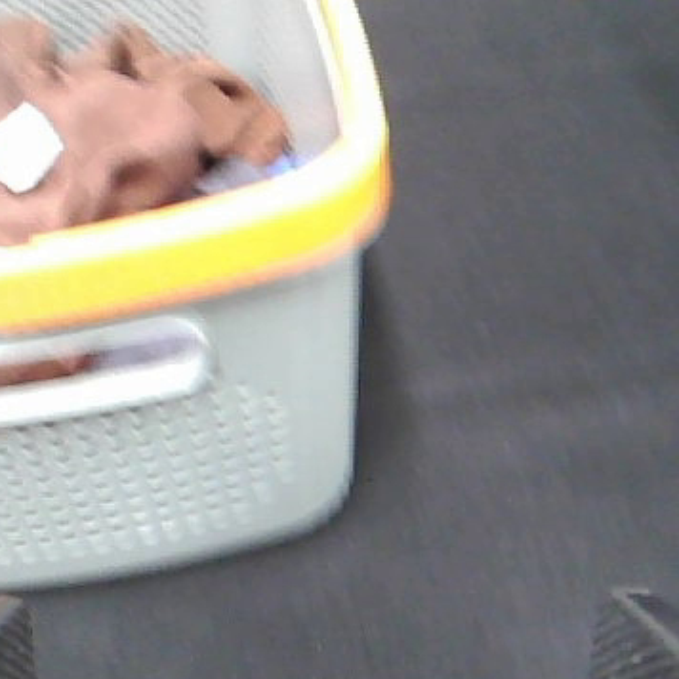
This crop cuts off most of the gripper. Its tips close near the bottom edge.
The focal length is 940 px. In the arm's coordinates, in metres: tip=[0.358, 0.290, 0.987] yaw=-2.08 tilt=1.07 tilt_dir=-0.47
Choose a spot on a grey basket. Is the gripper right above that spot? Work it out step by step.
Grey basket: at (113, 483)
Going straight down, the gripper lands: below the image
Gap right in the image ~ -0.085 m
Gap up in the image ~ 0.169 m
Image right, in the arm's axes = (cos(yaw), sin(yaw)) = (cos(-2.08), sin(-2.08)) = (-0.487, -0.873)
Image up, in the arm's axes = (-sin(yaw), cos(yaw)) = (0.873, -0.487)
Move = gap right * image right + gap up * image up = -0.085 * (-0.487, -0.873) + 0.169 * (0.873, -0.487) = (0.189, -0.008) m
New position = tip + move = (0.358, 0.290) + (0.189, -0.008) = (0.547, 0.282) m
Length of the move = sqrt(0.189**2 + (-0.008)**2) = 0.189 m
Lined up (within 0.02 m)? 0.189 >= 0.02, so no
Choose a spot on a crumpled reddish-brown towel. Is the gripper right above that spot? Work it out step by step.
Crumpled reddish-brown towel: at (94, 144)
Going straight down, the gripper lands: below the image
Gap right in the image ~ -0.119 m
Gap up in the image ~ 0.376 m
Image right, in the arm's axes = (cos(yaw), sin(yaw)) = (cos(-2.08), sin(-2.08)) = (-0.487, -0.873)
Image up, in the arm's axes = (-sin(yaw), cos(yaw)) = (0.873, -0.487)
Move = gap right * image right + gap up * image up = -0.119 * (-0.487, -0.873) + 0.376 * (0.873, -0.487) = (0.386, -0.079) m
New position = tip + move = (0.358, 0.290) + (0.386, -0.079) = (0.744, 0.211) m
Length of the move = sqrt(0.386**2 + (-0.079)**2) = 0.394 m
Lined up (within 0.02 m)? 0.394 >= 0.02, so no
